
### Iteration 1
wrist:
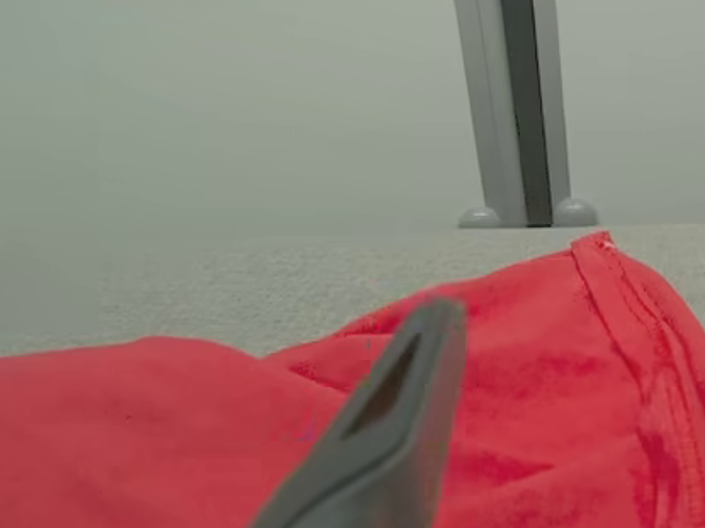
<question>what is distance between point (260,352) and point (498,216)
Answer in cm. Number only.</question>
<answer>47.8</answer>
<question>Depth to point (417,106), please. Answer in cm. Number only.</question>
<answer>75.8</answer>
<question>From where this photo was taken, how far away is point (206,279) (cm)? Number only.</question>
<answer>42.5</answer>

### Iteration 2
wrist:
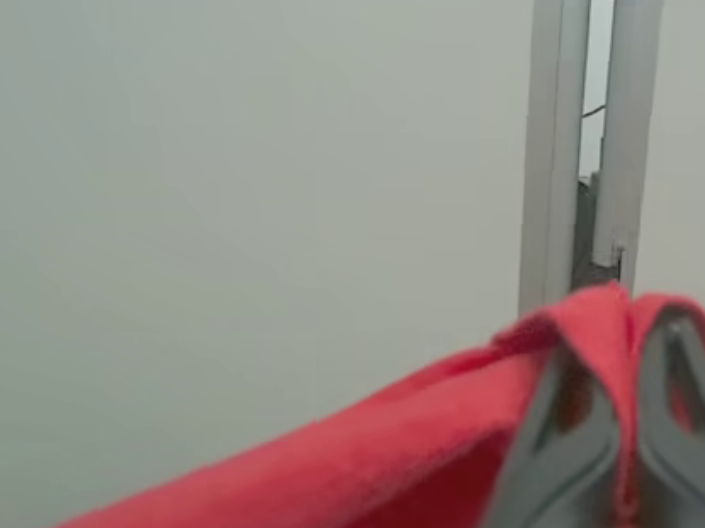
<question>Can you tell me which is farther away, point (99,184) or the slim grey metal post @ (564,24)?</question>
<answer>point (99,184)</answer>
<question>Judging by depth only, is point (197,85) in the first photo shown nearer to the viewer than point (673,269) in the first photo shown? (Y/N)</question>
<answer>N</answer>
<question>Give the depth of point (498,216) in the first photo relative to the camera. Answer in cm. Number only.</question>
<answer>78.2</answer>
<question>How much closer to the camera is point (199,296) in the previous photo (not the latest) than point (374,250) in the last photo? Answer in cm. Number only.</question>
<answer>25.6</answer>
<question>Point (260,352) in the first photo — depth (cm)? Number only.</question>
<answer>34.0</answer>
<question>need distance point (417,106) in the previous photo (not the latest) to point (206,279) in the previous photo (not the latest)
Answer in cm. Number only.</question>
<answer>38.2</answer>
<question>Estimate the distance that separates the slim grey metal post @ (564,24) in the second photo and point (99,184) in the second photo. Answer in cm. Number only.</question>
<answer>38.9</answer>
